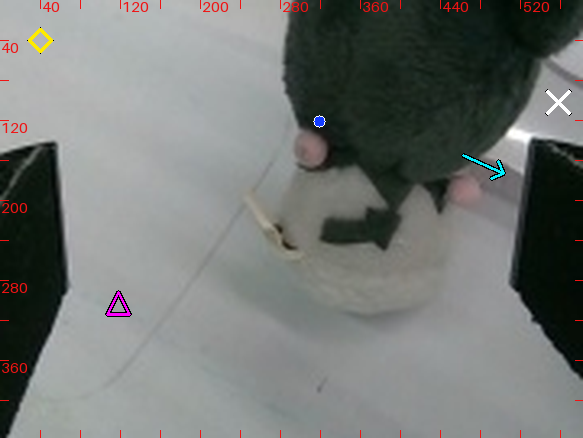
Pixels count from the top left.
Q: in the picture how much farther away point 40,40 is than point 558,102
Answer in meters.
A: 0.067 metres
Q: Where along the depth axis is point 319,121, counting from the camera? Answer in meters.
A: 0.176 metres
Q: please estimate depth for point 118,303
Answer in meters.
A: 0.233 metres
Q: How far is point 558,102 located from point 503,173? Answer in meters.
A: 0.032 metres
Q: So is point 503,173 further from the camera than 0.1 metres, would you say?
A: yes
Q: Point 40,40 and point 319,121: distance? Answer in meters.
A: 0.186 metres
